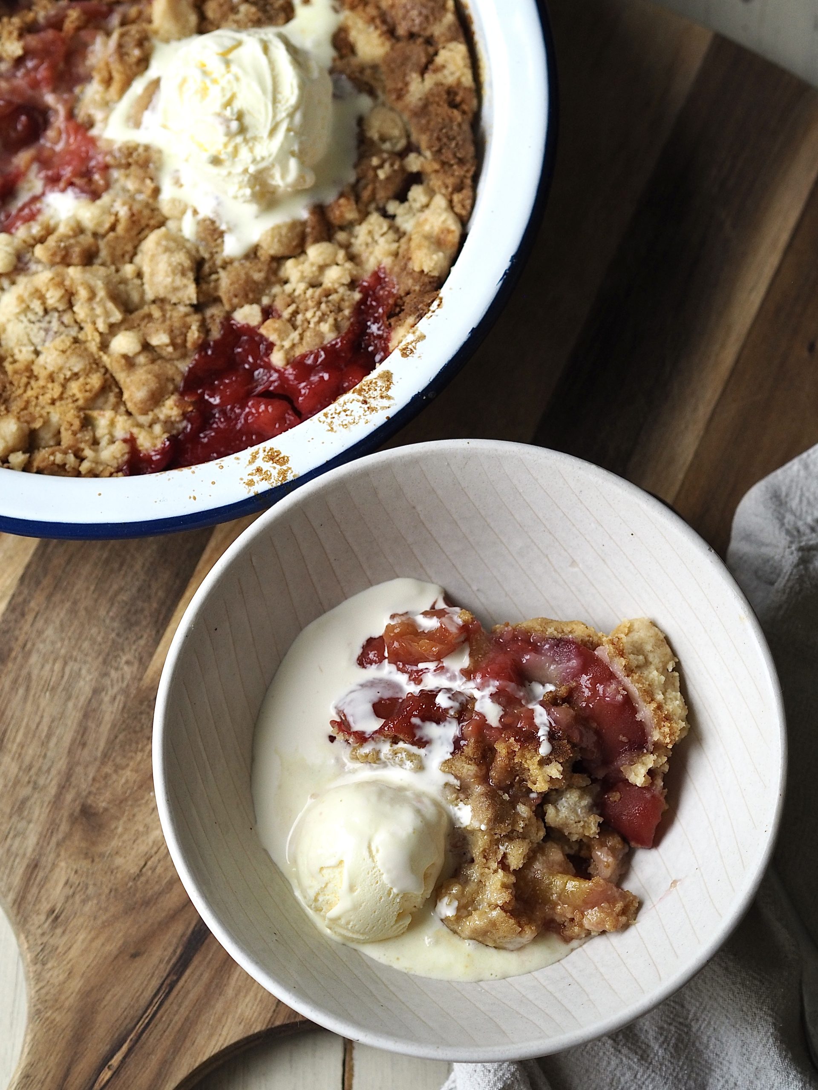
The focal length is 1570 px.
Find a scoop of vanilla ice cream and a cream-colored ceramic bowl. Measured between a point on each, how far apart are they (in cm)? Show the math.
Scoop of vanilla ice cream: pixel (246, 110), depth ≈ 44.3 cm
Cream-colored ceramic bowl: pixel (499, 575), depth ≈ 44.2 cm
Difference in the image plane ≈ 15.0 cm
Depth difference = 44.3 - 44.2 = 0.1 cm
Total distance = sqrt(difference in the image plane^2 + depth difference^2) = sqrt(15.0^2 + 0.1^2) = 15.0 cm
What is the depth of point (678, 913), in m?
0.41
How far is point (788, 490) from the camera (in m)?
0.46
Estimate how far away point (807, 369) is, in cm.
47.7
